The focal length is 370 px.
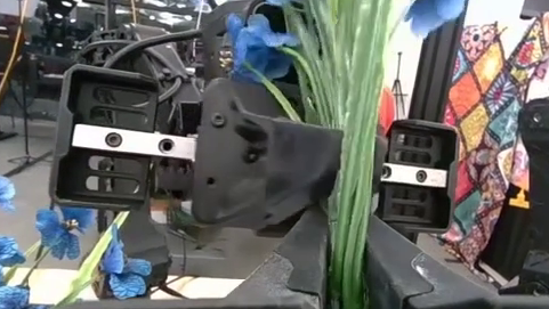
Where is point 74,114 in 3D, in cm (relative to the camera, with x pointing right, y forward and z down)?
(-7.9, 15.3, -1.6)

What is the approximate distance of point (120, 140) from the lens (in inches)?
6.18

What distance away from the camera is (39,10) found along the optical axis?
12.506ft

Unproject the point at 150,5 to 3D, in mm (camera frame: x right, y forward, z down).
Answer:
(-1325, 4086, -1603)

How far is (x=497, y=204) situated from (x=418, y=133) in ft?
9.557

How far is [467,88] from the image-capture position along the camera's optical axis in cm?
327.1

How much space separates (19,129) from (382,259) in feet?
15.227

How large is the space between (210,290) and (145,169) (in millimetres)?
537

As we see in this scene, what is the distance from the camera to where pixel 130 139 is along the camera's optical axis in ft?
0.513

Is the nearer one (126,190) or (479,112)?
(126,190)

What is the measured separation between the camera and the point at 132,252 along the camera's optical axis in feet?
1.552

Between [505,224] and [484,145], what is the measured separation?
71.0 cm

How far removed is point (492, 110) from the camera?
2888 millimetres

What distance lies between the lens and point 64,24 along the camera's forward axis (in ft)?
12.861

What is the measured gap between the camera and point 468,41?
3.176 m

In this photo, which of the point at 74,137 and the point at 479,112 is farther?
the point at 479,112

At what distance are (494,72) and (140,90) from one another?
125.59 inches

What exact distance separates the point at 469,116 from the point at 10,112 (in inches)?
172.47

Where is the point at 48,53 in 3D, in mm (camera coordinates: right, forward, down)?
(-2260, 3889, -1019)

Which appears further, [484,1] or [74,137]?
[484,1]

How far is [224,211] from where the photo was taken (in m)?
0.138

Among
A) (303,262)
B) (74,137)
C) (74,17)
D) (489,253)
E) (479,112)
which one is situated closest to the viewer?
(303,262)

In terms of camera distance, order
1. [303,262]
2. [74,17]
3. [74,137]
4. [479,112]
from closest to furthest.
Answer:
1. [303,262]
2. [74,137]
3. [479,112]
4. [74,17]
